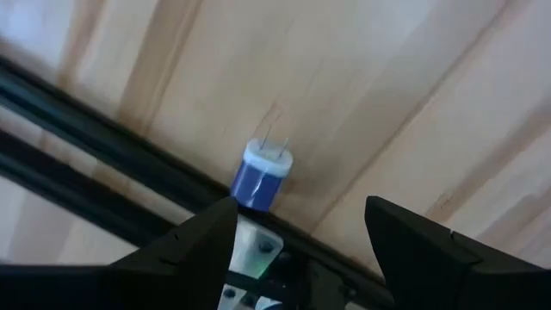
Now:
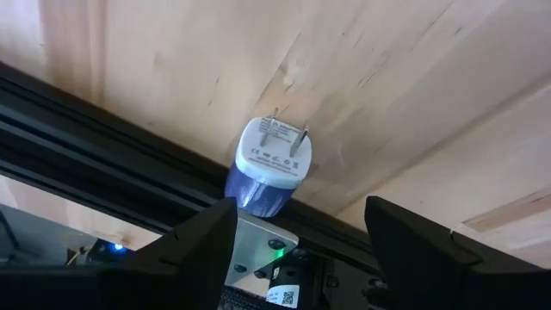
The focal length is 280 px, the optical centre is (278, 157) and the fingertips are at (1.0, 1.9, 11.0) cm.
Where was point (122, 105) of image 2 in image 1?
[161, 135]
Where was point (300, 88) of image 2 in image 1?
[285, 116]
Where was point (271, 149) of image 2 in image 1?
[267, 151]
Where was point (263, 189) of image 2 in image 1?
[262, 178]
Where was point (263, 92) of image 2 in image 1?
[262, 120]
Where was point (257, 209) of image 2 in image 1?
[256, 202]
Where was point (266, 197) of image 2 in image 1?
[263, 187]
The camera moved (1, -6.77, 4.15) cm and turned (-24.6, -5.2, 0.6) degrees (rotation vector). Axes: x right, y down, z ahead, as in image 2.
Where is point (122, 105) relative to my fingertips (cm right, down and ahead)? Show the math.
Same point in image 1: (161, 135)
Lens distortion: small
With the camera's turn undone = (161, 135) rotated by (24.6, 5.2, -0.6) degrees = (176, 6)
Parallax in y = 6 − 105 = -99 px
Pixels from centre = 6 − 157 = -151 px
Depth = (focal length × move down − pixels from centre × move ahead) / parallax = (280 × (-6.77) − (-151) × 4.15) / (-99) = (-1895.6 − (-626.65)) / (-99) = -1268.95 / (-99) = 12.8 cm
Right of the camera = (x − centre x) × depth / focal length = (122 − 278) × 12.8 / 280 = -7.1 cm
Down from the camera = (y − centre y) × depth / focal length = (105 − 157) × 12.8 / 280 = -2.4 cm
From the fingertips = (right, down, depth) − fingertips = (-7.1, -2.4, 12.8) − (1.0, 1.9, 11.0) = (-8.1, -4.3, 1.8) cm
Between the fingers? no
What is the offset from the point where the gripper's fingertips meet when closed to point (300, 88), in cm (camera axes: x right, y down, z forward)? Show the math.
Same point in image 1: (285, 116)
Lens distortion: small
With the camera's turn undone = (285, 116) rotated by (24.6, 5.2, -0.6) degrees = (313, -26)
Parallax in y = -26 − 88 = -114 px
Pixels from centre = -26 − 157 = -183 px
Depth = (focal length × move down − pixels from centre × move ahead) / parallax = (280 × (-6.77) − (-183) × 4.15) / (-114) = (-1895.6 − (-759.45)) / (-114) = -1136.15 / (-114) = 10.0 cm
Right of the camera = (x − centre x) × depth / focal length = (300 − 278) × 10.0 / 280 = 0.8 cm
Down from the camera = (y − centre y) × depth / focal length = (88 − 157) × 10.0 / 280 = -2.5 cm
From the fingertips = (right, down, depth) − fingertips = (0.8, -2.5, 10.0) − (1.0, 1.9, 11.0) = (-0.2, -4.4, -1.0) cm
Between the fingers? no
